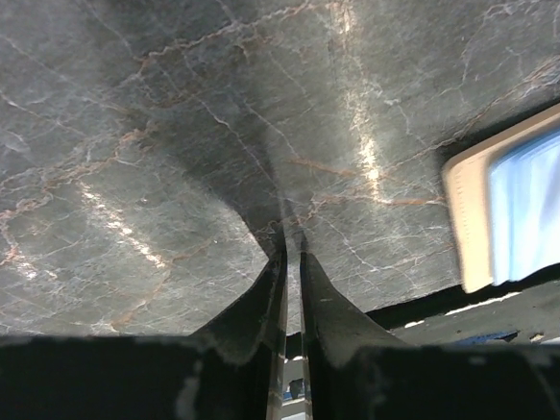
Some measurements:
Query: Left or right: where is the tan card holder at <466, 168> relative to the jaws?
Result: right
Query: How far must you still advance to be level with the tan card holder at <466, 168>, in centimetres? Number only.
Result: 1.0
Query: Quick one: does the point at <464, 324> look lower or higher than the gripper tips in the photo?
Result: lower
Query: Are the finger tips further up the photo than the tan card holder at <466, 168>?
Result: no
